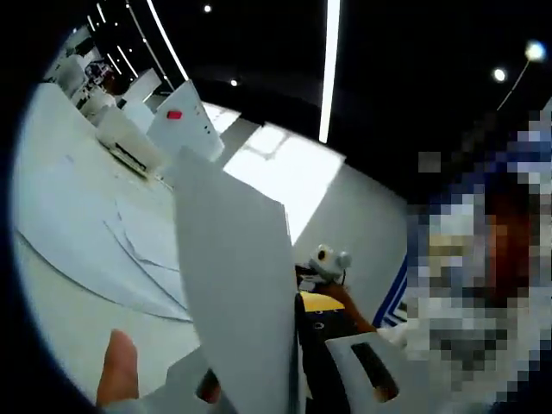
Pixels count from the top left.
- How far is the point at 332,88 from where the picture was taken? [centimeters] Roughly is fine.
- About 178 cm.
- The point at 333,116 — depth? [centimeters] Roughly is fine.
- The depth is 267 cm.
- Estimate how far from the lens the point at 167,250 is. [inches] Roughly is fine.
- Estimated at 9 in.
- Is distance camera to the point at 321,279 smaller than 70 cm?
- Yes.
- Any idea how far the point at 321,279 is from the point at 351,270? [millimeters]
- About 2189 mm apart.
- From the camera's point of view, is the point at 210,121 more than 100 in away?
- No.
